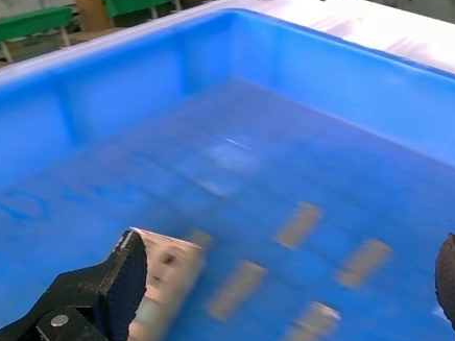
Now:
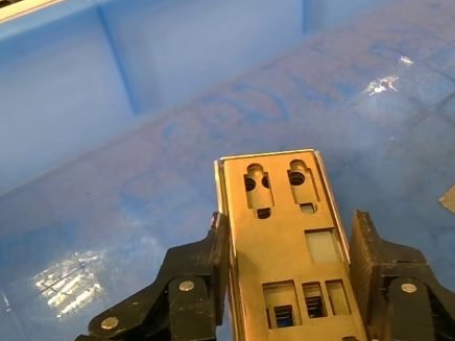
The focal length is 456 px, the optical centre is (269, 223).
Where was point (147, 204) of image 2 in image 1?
out of view
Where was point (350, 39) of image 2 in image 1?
[118, 148]
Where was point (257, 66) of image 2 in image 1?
[34, 174]
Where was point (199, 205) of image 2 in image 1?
out of view
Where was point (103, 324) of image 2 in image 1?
on the gripper
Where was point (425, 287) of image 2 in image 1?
on the gripper
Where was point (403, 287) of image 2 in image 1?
on the gripper
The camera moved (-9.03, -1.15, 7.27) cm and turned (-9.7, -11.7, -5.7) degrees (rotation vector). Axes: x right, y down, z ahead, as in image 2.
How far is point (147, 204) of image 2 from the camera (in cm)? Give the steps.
In image 1: out of view, so can't triangulate
Depth ≈ 21.9 cm
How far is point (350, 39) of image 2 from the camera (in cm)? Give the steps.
In image 1: (118, 148)
Lens distortion: small
Corrected for the turn = (118, 148) rotated by (9.7, 11.7, 5.7) degrees = (224, 60)
Disparity in x = 224 - 350 = -126 px
Pixels from centre = 224 - 269 = -45 px
Depth = (focal length * move right - pixels from centre * move ahead) / disparity = (456 * (-9.03) - (-45) * 7.27) / (-126) = (-4117.68 - (-327.15)) / (-126) = -3790.53 / (-126) = 30.1 cm
